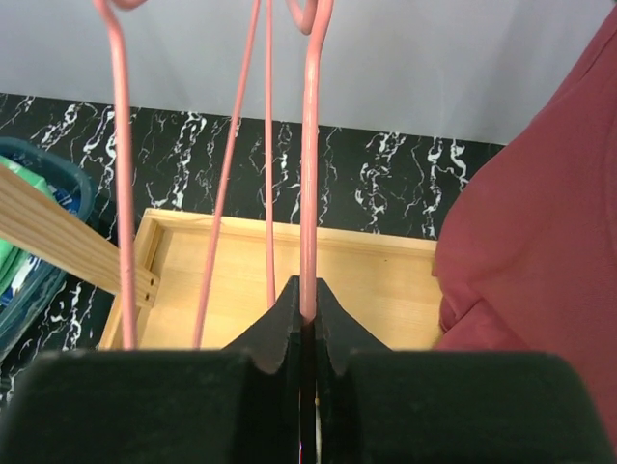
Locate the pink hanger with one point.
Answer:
(310, 174)

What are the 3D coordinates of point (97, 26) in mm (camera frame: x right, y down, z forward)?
(-308, -299, 551)

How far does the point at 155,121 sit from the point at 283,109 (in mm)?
239

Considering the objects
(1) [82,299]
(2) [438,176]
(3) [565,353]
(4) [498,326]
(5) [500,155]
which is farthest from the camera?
(2) [438,176]

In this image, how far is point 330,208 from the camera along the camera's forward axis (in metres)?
0.615

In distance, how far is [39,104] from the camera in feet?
2.360

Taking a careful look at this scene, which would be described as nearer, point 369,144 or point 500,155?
point 500,155

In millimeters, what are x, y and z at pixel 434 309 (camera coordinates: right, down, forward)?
(182, 112, 539)

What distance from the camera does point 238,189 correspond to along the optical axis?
63.3 cm

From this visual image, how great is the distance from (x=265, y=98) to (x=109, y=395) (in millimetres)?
658

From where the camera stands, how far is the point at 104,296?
1.863 ft

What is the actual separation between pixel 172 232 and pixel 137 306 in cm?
12.3

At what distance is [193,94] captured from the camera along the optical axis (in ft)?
2.156

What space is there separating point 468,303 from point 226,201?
40.1 centimetres

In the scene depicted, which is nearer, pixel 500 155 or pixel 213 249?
pixel 500 155

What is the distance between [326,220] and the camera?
0.607m

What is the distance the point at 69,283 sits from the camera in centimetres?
57.7

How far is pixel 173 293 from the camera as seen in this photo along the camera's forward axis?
56.0 centimetres
